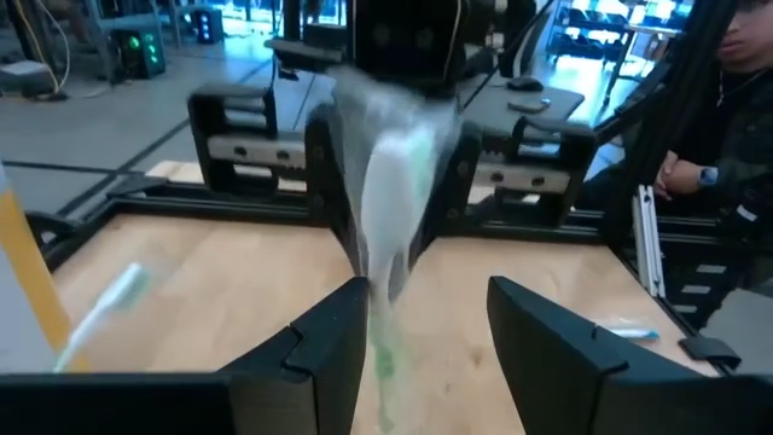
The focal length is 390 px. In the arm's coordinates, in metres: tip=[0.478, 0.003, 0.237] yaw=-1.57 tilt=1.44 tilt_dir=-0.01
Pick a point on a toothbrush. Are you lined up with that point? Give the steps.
Toothbrush: at (389, 230)
Going straight down, the gripper lands: below the image
Error right in the image ≈ -0.011 m
Error up in the image ≈ 0.011 m
Image right, in the arm's axes = (cos(yaw), sin(yaw)) = (cos(-1.57), sin(-1.57)) = (0.001, -1.000)
Image up, in the arm's axes = (-sin(yaw), cos(yaw)) = (1.000, 0.001)
Move = error right × image right + error up × image up = -0.011 × (0.001, -1.000) + 0.011 × (1.000, 0.001) = (0.011, 0.011) m
Goal = tip + move = (0.478, 0.003) + (0.011, 0.011) = (0.489, 0.014) m
Distance to move = √(0.011² + 0.011²) = 0.016 m
Lined up (within 0.02 m)? 0.016 < 0.02, so yes
